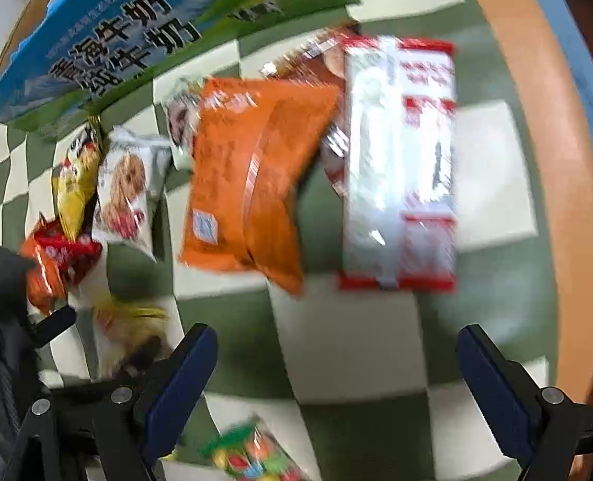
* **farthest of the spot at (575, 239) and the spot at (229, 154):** the spot at (229, 154)
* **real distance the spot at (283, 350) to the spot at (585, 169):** 21.7 cm
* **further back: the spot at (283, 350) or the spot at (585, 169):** the spot at (283, 350)
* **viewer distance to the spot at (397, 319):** 17.6 cm
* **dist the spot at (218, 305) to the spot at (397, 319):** 12.0 cm
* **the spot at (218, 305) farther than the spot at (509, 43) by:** 8.1 cm
